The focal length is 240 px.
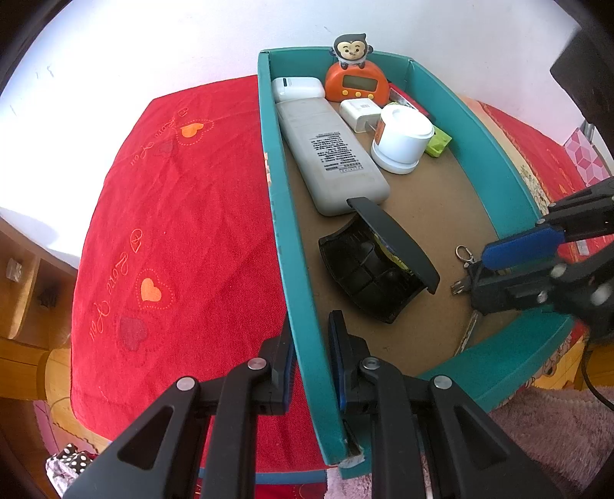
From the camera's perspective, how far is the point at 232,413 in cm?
5.4

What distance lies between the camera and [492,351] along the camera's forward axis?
10.8cm

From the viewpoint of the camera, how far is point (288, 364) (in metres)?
0.080

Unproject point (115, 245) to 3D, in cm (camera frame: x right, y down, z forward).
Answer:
(-16.2, -1.0, 14.3)

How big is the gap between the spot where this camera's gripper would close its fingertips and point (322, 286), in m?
0.020

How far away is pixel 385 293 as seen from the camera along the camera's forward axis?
126 mm

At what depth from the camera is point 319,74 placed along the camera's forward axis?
203 millimetres

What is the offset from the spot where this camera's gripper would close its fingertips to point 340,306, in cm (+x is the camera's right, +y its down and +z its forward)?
(1.7, -0.6, 0.5)

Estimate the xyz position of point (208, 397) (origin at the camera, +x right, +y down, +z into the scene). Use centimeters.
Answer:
(-3.5, 4.7, 6.3)

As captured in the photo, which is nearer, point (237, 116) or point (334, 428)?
point (334, 428)

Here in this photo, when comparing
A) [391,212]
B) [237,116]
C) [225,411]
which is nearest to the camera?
[225,411]

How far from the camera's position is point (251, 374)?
7.2 cm

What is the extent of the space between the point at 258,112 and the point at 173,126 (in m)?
0.099

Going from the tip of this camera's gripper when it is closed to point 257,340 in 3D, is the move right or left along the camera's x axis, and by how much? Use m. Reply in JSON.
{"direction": "left", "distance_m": 0.031}

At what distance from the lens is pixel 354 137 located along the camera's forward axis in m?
0.168

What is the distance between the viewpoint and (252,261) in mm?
144

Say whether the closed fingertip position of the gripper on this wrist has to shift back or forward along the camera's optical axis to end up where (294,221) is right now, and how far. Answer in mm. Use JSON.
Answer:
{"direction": "back", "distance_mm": 36}

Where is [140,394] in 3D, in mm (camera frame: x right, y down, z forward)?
(-115, 92, 105)

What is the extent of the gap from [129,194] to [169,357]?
0.492 ft

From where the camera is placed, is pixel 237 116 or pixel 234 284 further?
pixel 237 116

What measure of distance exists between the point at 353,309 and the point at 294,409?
0.225 ft

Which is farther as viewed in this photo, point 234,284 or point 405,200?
point 405,200

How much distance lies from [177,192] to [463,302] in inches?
9.12

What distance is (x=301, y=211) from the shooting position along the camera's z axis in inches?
6.20

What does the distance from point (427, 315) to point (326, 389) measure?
0.306 feet

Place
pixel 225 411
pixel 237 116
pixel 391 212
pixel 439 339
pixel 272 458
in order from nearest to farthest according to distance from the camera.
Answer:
pixel 225 411 < pixel 272 458 < pixel 439 339 < pixel 391 212 < pixel 237 116

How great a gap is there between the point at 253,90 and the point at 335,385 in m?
0.294
